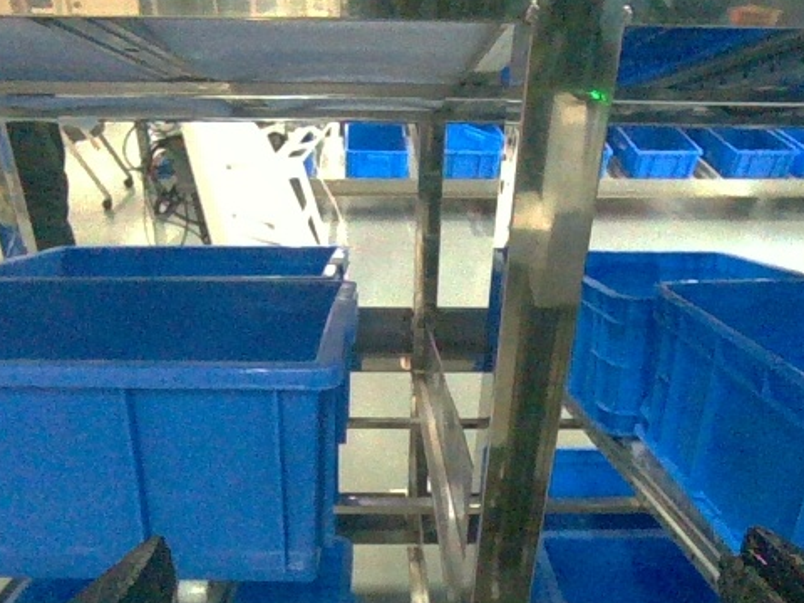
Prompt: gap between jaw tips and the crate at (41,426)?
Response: approximately 43.1 cm

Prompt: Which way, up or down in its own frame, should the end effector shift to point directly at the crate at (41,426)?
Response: down

